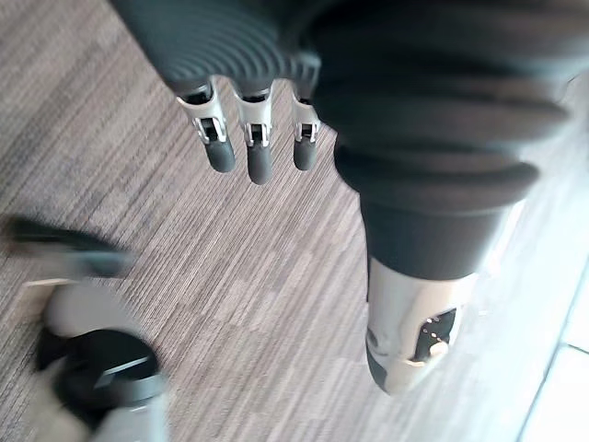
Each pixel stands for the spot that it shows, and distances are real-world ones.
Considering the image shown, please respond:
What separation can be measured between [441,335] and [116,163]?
559 mm

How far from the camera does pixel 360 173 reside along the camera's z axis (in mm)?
61

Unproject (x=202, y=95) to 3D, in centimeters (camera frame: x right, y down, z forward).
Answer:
(-4.4, -5.9, 12.2)

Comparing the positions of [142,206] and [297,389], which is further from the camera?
[297,389]

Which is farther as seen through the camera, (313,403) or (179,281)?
(313,403)

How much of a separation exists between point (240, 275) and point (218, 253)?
8.6 centimetres

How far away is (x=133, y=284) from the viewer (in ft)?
1.799

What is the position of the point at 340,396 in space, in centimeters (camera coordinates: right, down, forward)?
(14.5, 62.5, 104.7)

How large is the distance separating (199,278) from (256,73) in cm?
60.3

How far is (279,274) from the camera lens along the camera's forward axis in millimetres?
760

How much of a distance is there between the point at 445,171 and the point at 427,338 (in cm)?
6.9

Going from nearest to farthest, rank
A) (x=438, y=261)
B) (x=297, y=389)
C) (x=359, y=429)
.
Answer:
(x=438, y=261) → (x=297, y=389) → (x=359, y=429)

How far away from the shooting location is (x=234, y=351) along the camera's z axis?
72.6cm

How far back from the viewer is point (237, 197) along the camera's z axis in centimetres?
64.0

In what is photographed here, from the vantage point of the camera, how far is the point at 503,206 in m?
0.059

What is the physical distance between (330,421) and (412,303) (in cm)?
119.0

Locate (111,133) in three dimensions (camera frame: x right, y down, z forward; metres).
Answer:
(-0.322, -0.161, 0.473)

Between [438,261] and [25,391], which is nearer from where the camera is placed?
[438,261]

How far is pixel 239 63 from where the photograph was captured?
86 millimetres

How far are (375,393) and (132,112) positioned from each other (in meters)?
1.301

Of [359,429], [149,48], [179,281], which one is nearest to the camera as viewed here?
[149,48]

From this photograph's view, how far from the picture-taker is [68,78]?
1.404ft

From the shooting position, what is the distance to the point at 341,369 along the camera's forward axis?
1.015 metres
